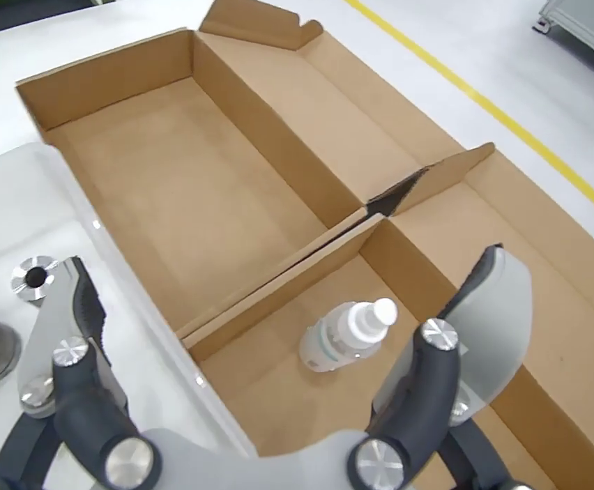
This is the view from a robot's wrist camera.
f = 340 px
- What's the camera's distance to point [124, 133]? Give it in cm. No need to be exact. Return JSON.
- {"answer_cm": 38}
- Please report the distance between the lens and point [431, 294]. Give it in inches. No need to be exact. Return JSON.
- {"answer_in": 12}
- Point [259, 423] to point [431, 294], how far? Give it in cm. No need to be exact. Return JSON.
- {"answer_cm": 19}
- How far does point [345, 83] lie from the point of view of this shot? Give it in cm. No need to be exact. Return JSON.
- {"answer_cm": 50}
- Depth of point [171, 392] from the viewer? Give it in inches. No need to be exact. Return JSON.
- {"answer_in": 11}
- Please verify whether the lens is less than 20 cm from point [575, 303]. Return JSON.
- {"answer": false}
